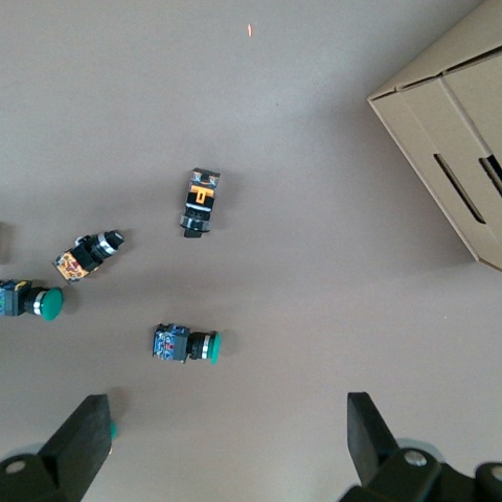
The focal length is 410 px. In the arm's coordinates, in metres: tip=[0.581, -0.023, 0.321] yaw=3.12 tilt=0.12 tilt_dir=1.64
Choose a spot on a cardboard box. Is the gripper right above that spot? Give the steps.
Cardboard box: pixel (484, 112)
Going straight down, the gripper lands at: (240, 238)
Error right in the picture ≈ 0.167 m
Error up in the picture ≈ 0.123 m
Picture right, in the arm's axes = (cos(yaw), sin(yaw)) = (cos(3.12), sin(3.12)) = (-1.000, 0.022)
Picture up, in the arm's axes = (-sin(yaw), cos(yaw)) = (-0.022, -1.000)
Move = error right × picture right + error up × picture up = 0.167 × (-1.000, 0.022) + 0.123 × (-0.022, -1.000) = (-0.170, -0.119) m
Target = tip + move = (0.581, -0.023) + (-0.170, -0.119) = (0.411, -0.142) m
Distance to move = √((-0.170)² + (-0.119)²) = 0.208 m
Lined up (within 0.02 m)? 0.208 ≥ 0.02, so no
